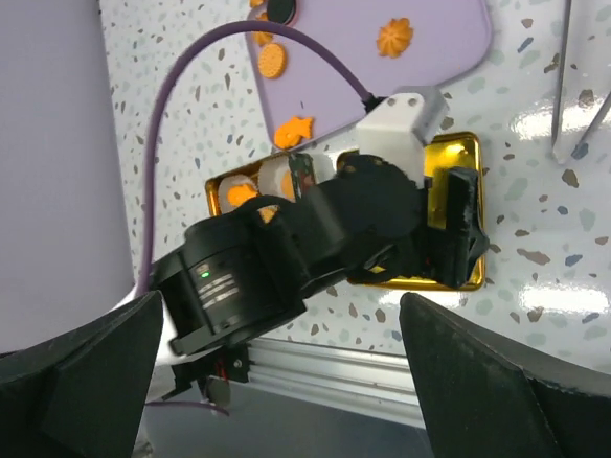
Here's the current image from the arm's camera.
Distance between end-effector fingertips and the purple tray located at (451, 24)?
42.8 centimeters
